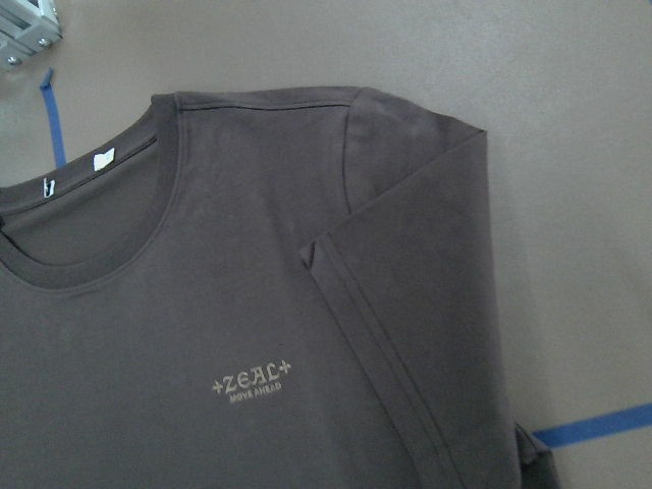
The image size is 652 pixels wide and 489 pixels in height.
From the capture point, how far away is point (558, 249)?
0.817 feet

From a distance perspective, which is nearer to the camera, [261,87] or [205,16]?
[261,87]

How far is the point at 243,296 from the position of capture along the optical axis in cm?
30.0

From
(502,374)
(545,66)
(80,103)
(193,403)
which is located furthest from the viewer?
(80,103)

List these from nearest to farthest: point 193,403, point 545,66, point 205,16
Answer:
point 545,66, point 193,403, point 205,16

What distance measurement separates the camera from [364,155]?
0.288 m

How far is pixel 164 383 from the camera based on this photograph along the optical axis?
1.013ft

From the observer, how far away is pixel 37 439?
334mm

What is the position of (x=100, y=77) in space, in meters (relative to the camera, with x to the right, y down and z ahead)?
(-0.177, -0.129, 0.368)

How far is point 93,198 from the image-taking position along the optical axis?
1.151 feet

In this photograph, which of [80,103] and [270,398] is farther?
[80,103]

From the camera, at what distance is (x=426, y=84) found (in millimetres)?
285

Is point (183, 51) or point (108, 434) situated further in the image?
point (183, 51)

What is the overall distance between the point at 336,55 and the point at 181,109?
11.7 cm

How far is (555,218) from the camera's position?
25.2 cm

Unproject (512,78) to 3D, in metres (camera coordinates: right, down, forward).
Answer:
(0.106, -0.094, 0.270)

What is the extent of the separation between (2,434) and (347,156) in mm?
324

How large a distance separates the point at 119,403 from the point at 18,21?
11.45 inches

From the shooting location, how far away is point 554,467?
0.233 metres

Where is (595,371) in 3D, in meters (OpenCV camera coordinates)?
(0.134, 0.064, 0.235)

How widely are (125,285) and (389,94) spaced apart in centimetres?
22.1

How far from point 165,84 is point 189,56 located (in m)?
0.027
